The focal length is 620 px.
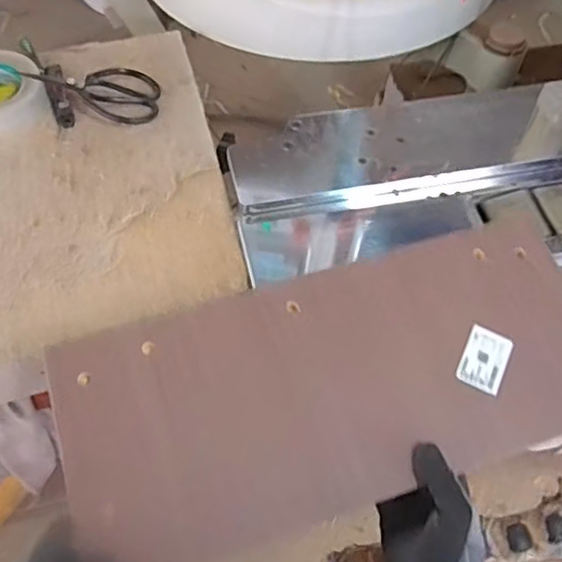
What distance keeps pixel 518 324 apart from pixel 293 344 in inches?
9.13

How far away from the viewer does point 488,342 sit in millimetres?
621

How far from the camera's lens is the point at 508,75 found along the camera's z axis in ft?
3.414

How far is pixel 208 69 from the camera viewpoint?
234.0 cm

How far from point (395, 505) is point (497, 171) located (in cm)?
48.2

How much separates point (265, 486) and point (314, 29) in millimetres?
662

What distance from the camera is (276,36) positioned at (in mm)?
940

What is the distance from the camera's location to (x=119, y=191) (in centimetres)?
80.2

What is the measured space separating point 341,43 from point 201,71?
59.82 inches

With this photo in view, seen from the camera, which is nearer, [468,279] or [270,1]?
[468,279]

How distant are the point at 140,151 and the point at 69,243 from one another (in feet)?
0.550

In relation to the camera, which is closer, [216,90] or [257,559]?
[257,559]

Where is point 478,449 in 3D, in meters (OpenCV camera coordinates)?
(0.192, 0.163, 0.604)

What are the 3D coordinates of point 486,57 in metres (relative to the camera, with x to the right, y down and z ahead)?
(0.337, -0.366, 1.025)

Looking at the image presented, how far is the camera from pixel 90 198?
0.797m

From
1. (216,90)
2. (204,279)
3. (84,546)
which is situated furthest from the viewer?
(216,90)

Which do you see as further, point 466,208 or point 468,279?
point 466,208

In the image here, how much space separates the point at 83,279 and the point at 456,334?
16.80 inches

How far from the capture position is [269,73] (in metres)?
2.253

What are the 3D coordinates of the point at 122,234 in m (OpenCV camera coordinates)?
(-0.196, -0.057, 0.766)

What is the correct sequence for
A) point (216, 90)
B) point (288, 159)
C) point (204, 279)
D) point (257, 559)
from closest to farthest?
point (204, 279), point (288, 159), point (257, 559), point (216, 90)

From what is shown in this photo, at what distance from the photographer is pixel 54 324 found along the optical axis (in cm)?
69.7

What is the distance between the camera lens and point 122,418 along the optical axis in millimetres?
569
